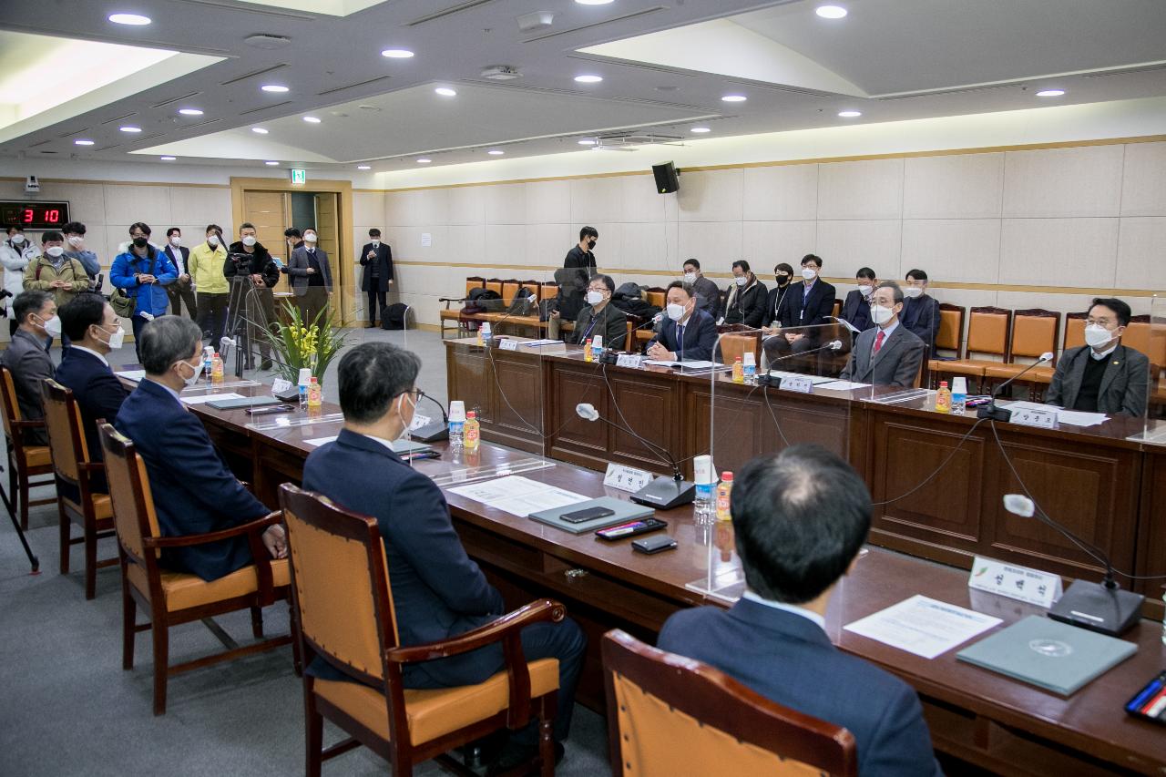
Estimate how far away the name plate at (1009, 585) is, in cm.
209.2
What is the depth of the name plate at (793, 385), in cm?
375.8
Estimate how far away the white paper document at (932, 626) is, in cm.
193.7
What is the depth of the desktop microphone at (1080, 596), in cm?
194.4
